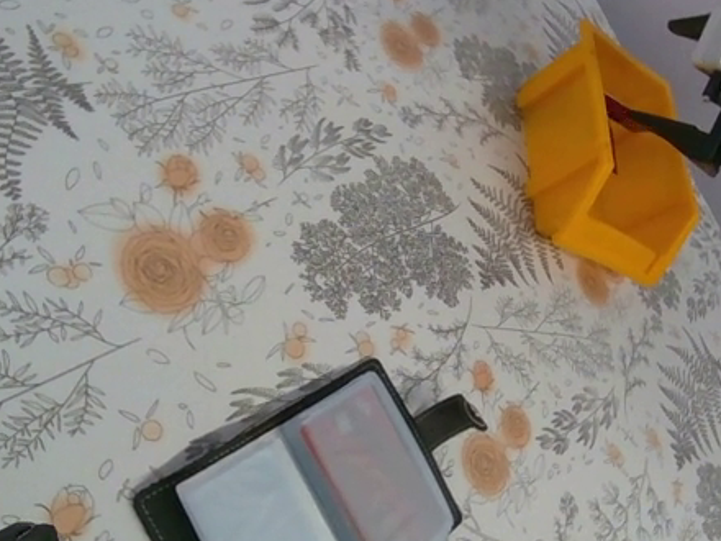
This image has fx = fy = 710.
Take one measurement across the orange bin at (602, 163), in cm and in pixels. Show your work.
Real span: about 18.4 cm
Opposite edges: (576, 45), (629, 275)
Span in the image = sqrt((629 - 576)^2 + (275 - 45)^2) = 236 px
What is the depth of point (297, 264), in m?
0.390
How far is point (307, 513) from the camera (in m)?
0.328
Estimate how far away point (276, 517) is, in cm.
31.7
